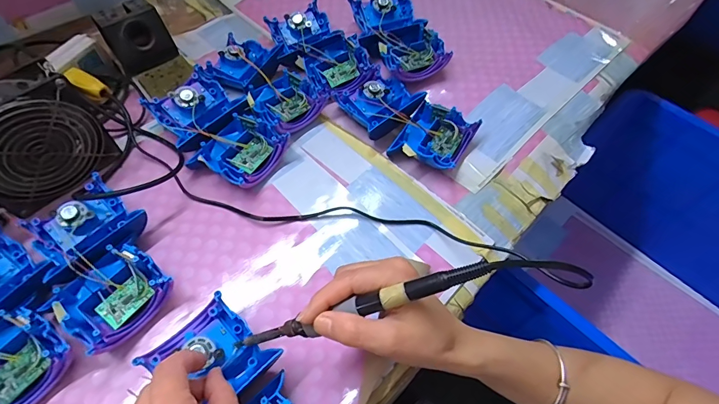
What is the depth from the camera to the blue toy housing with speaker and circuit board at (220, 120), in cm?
45.4
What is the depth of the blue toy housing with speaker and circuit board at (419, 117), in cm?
47.7
